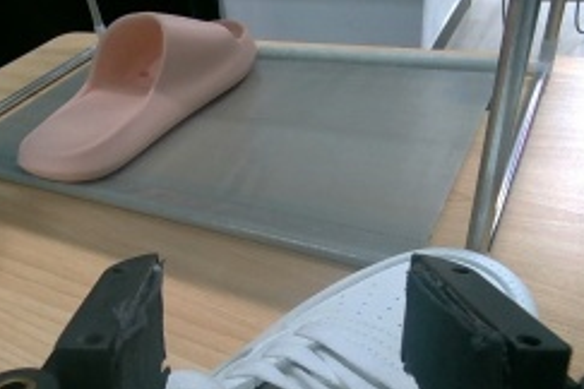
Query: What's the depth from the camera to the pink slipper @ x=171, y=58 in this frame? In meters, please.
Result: Roughly 0.413m.
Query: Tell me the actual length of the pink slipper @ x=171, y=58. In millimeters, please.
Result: Looks like 206mm.
